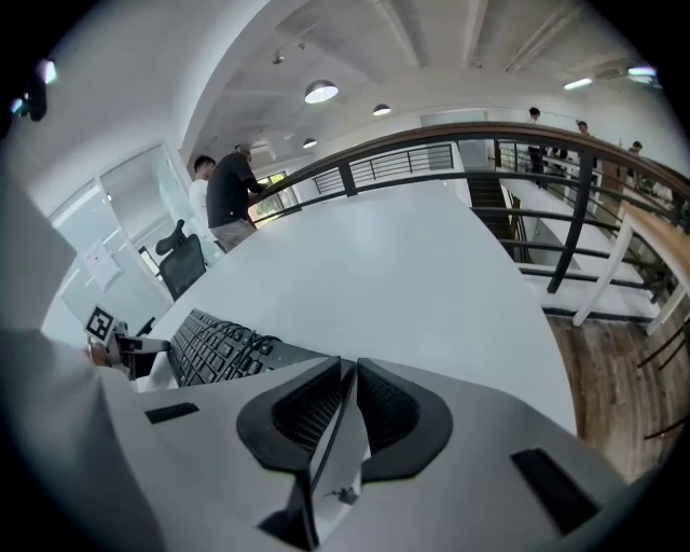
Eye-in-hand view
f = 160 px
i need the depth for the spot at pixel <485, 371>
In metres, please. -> 0.093 metres
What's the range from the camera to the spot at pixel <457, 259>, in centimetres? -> 19.5 centimetres
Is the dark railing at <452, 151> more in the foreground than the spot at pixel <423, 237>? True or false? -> False
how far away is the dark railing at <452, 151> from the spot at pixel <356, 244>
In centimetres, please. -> 475.6 centimetres
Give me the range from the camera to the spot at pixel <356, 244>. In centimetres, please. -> 31.4 centimetres
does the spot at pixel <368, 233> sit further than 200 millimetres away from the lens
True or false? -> True
